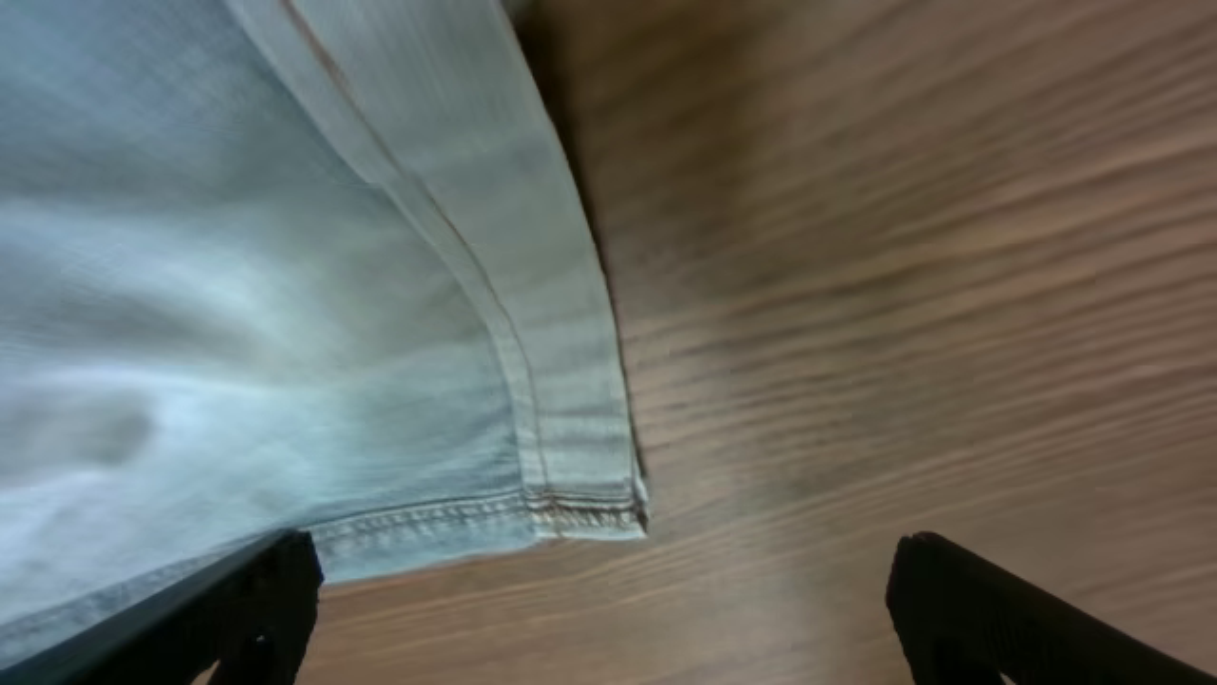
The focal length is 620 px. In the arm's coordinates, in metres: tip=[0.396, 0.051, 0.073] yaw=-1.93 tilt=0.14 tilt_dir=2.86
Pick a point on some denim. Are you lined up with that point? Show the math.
Denim: pixel (310, 333)
Going straight down, the gripper lands at: (601, 306)
Offset right in the picture ≈ -0.081 m
Offset up in the picture ≈ -0.010 m
Picture right, in the arm's axes = (cos(yaw), sin(yaw)) = (cos(-1.93), sin(-1.93)) = (-0.352, -0.936)
Picture up, in the arm's axes = (-sin(yaw), cos(yaw)) = (0.936, -0.352)
Move = offset right · picture right + offset up · picture up = -0.081 · (-0.352, -0.936) + (-0.010) · (0.936, -0.352) = (0.019, 0.079) m
Goal = tip + move = (0.396, 0.051) + (0.019, 0.079) = (0.415, 0.130) m
Length of the move = √(0.019² + 0.079²) = 0.081 m
Lined up (within 0.02 m)? 0.081 ≥ 0.02, so no
